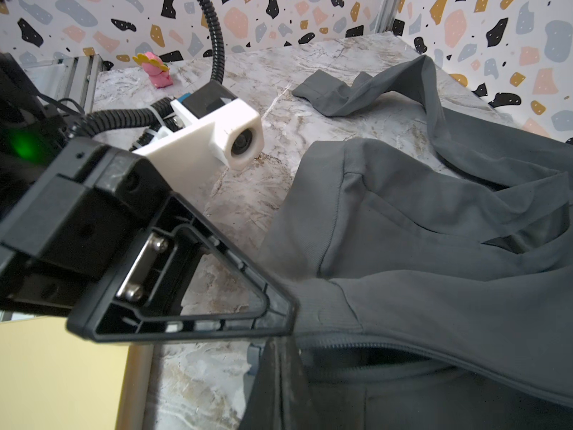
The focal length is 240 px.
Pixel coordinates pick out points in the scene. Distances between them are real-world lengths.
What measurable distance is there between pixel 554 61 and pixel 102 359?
71.0 centimetres

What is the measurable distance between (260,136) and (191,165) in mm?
48

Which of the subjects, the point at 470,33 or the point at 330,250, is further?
the point at 470,33

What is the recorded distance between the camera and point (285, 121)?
1.366 ft

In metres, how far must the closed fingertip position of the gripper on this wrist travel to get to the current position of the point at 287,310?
0.016

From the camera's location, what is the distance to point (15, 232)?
7.8 centimetres

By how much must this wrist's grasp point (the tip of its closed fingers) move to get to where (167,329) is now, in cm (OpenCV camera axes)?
(-4.6, -0.5, 0.4)

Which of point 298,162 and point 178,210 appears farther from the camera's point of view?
point 298,162

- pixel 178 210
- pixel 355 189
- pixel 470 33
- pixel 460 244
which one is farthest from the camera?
pixel 470 33

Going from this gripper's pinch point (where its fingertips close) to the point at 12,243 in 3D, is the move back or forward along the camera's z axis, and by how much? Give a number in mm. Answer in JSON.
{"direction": "back", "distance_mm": 19}

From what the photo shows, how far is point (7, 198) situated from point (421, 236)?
0.335 metres

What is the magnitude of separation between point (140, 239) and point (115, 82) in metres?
0.507

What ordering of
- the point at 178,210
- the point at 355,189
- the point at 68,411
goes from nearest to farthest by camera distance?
the point at 178,210 < the point at 68,411 < the point at 355,189

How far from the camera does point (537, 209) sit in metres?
0.272

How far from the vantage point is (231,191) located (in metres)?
0.325

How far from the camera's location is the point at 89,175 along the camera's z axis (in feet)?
0.295

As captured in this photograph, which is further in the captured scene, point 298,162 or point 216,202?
point 298,162

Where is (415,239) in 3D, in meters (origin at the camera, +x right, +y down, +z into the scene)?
(0.148, 0.027, 0.280)

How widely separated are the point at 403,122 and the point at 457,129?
0.082 meters

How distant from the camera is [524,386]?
6.11 inches

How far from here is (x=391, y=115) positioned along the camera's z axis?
437 mm

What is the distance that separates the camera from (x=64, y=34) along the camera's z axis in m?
0.469

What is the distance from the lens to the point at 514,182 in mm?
306

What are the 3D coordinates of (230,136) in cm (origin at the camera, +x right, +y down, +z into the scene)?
(-3.3, -4.3, 13.8)

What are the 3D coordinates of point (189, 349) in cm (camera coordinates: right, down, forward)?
(-9.0, 11.6, 22.1)

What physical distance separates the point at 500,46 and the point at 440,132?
25.2cm

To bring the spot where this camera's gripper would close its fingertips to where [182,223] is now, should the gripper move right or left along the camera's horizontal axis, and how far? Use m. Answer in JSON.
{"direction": "left", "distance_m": 0.047}
